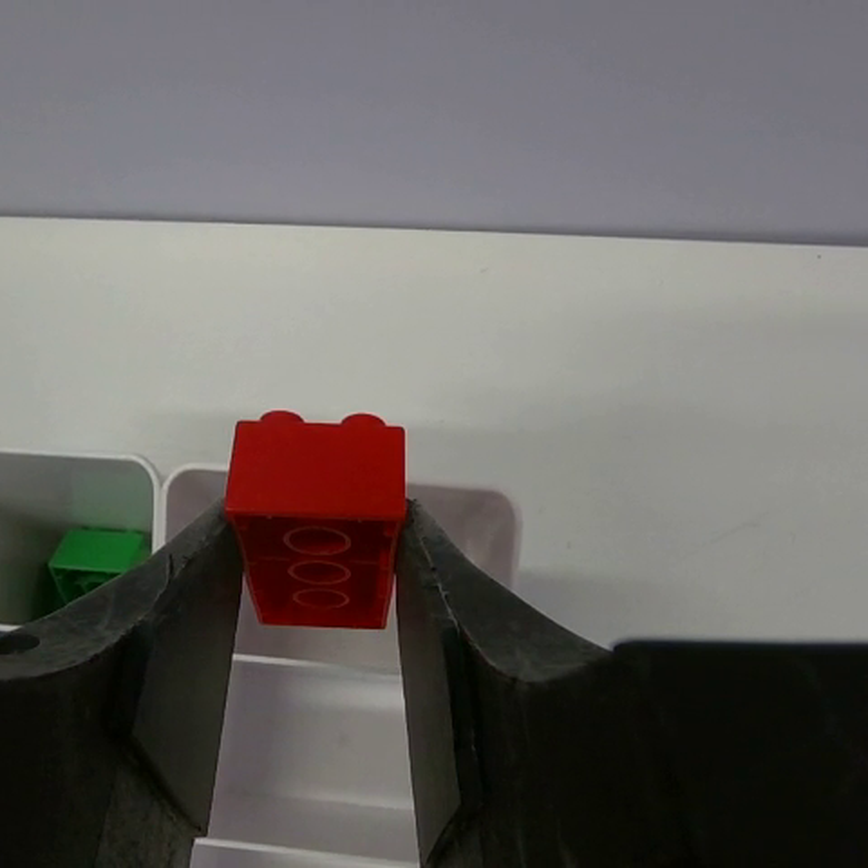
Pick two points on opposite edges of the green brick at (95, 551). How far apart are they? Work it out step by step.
True size: about 3.6 cm
Edges: (49, 576), (135, 530)
Size in pixels = sqrt((135 - 49)^2 + (576 - 530)^2) = 98 px
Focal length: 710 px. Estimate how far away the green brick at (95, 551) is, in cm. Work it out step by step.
Depth = focal length * true size / size in pixels = 710 * 3.6 / 98 = 26.1 cm
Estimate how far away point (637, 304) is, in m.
0.348
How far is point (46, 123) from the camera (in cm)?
32.6
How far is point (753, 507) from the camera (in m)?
0.310
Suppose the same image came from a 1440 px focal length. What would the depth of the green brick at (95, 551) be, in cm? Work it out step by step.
Depth = focal length * true size / size in pixels = 1440 * 3.6 / 98 = 52.9 cm
